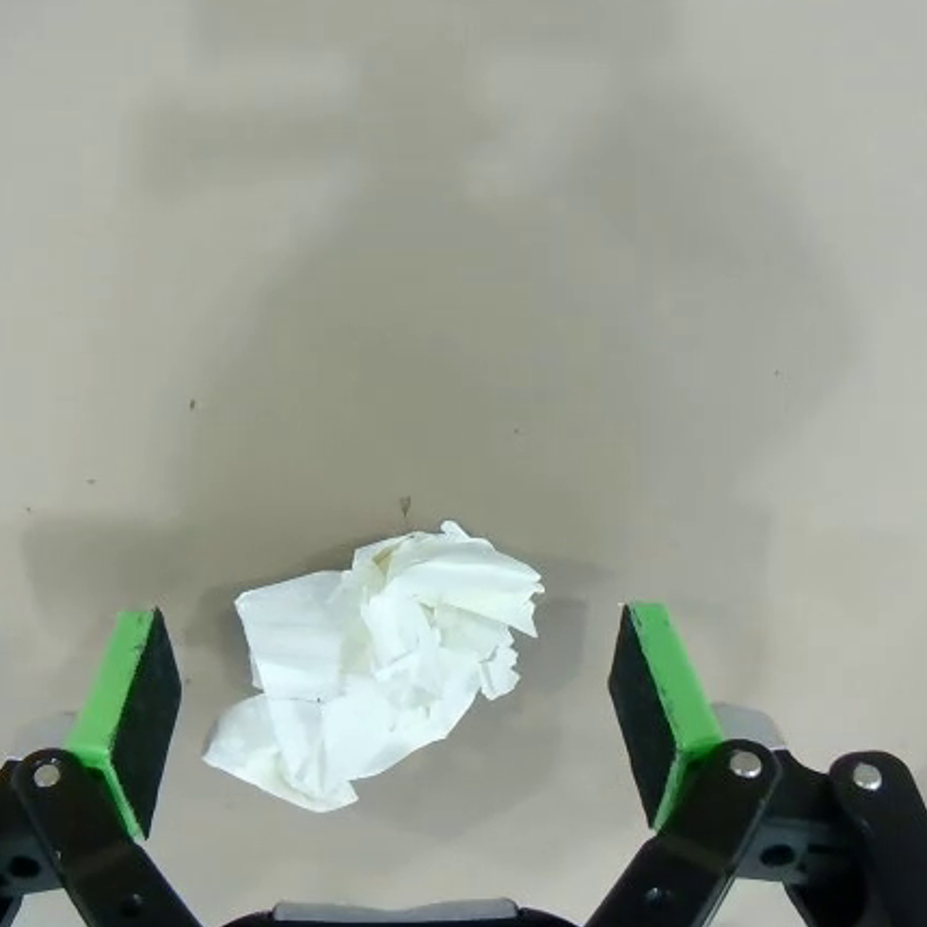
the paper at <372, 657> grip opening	4 cm
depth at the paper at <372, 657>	12 cm
